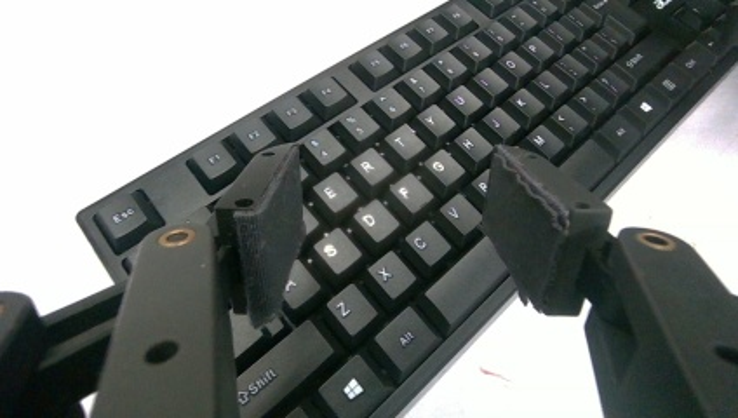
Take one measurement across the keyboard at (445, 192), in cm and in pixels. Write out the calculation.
Physical span ≈ 13.1 cm
Opposite edges: (362, 49), (508, 299)
Span in pixels = √((508 - 362)² + (299 - 49)²) = 290 px
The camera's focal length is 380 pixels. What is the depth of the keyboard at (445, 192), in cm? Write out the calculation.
Distance from the camera = focal length · physical span / span in pixels = 380 · 13.1 / 290 = 17.2 cm
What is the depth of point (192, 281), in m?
0.065
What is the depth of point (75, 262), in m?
0.146
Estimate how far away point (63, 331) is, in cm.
6.7
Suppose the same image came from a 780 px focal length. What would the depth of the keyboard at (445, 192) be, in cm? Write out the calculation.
Distance from the camera = focal length · physical span / span in pixels = 780 · 13.1 / 290 = 35.2 cm
